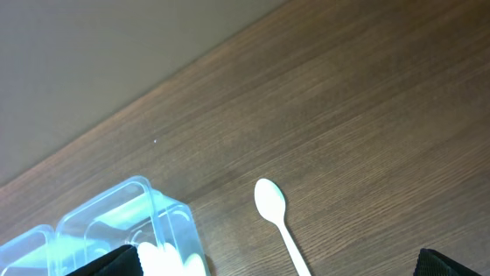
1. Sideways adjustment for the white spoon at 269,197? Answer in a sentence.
The lateral shift required before the jaws line up with the white spoon at 269,197 is 0.013 m left.
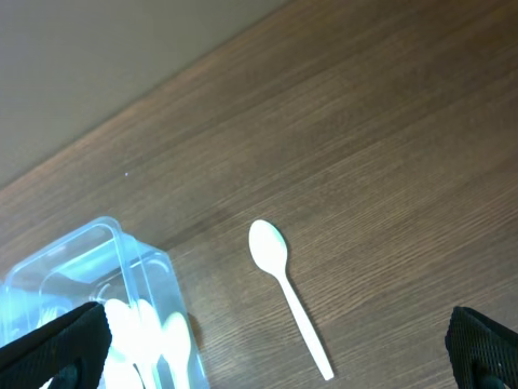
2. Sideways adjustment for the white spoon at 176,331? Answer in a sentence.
The lateral shift required before the jaws line up with the white spoon at 176,331 is 0.105 m left.
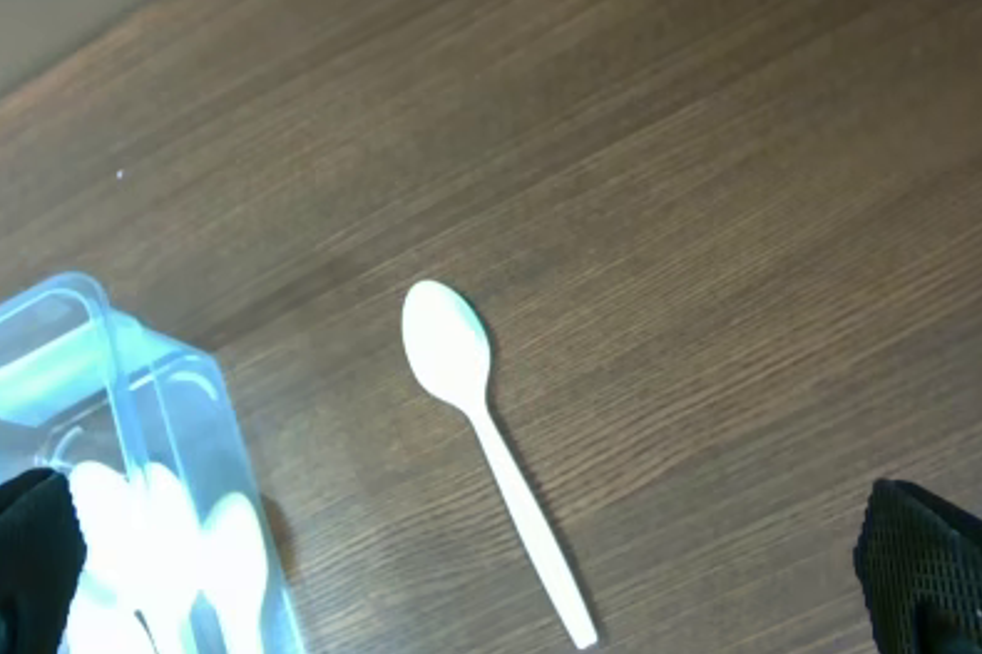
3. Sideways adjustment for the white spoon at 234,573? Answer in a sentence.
The lateral shift required before the jaws line up with the white spoon at 234,573 is 0.103 m left.
